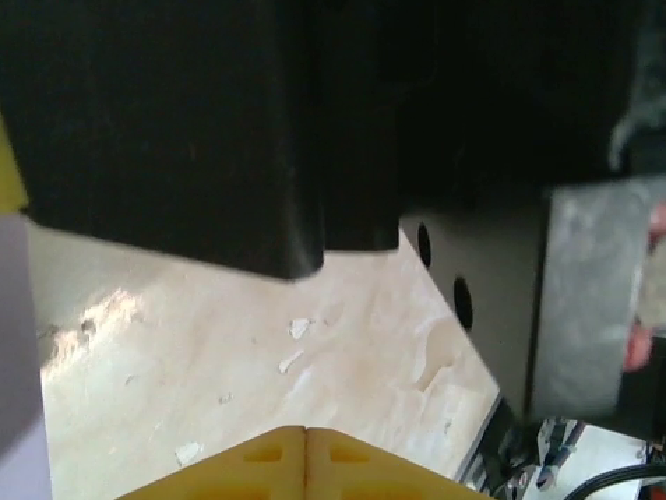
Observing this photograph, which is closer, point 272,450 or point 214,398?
point 272,450

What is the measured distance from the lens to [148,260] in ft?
0.391

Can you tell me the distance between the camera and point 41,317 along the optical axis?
10.2cm

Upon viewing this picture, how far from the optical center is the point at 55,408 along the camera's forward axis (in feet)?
0.347

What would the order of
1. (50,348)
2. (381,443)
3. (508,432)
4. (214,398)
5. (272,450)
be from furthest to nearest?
(508,432) > (381,443) > (214,398) > (50,348) > (272,450)

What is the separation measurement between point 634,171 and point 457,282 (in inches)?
1.03

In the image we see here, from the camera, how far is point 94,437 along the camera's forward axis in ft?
0.372

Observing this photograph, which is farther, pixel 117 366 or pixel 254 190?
pixel 117 366

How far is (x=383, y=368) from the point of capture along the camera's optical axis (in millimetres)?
205

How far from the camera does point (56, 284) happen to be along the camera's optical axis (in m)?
0.103

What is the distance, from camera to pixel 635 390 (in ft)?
1.056

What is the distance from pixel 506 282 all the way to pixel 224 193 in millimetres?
31

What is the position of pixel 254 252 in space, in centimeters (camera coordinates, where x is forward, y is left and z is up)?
(6.5, 0.9, 0.0)

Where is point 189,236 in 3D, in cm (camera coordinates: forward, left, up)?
(6.4, 1.7, 0.2)

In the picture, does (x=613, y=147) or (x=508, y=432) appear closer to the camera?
(x=613, y=147)

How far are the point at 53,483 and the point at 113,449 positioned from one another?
0.045 ft

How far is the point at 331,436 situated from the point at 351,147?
4.6cm

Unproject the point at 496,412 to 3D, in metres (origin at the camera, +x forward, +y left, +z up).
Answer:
(0.305, -0.089, -0.089)

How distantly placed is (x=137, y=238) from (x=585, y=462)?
52.6 cm

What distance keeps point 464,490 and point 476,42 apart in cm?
5.4

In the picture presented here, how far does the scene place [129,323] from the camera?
0.385ft

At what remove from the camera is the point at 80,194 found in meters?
0.061

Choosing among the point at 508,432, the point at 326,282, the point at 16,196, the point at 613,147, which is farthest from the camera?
the point at 508,432
